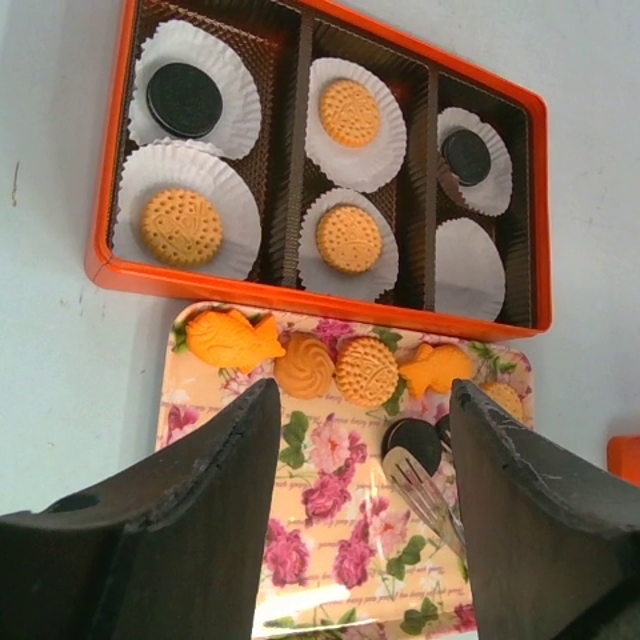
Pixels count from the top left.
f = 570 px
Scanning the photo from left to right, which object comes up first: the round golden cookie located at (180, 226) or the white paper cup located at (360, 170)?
The round golden cookie
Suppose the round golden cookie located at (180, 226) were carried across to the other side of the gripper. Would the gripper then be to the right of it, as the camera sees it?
No
